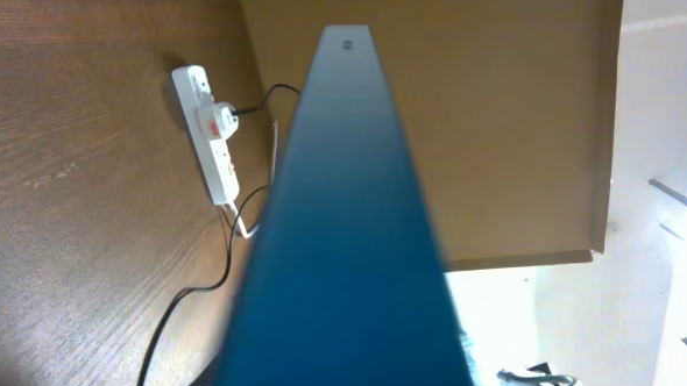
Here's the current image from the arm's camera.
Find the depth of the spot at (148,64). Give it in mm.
468 millimeters.
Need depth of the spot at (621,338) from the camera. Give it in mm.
3152 millimeters.
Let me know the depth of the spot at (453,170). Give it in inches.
36.8 inches.
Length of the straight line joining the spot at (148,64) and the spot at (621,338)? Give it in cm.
399.6 centimeters.
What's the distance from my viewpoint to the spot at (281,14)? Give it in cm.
84.7 centimeters.
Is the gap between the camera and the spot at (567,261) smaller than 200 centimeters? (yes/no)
Yes.
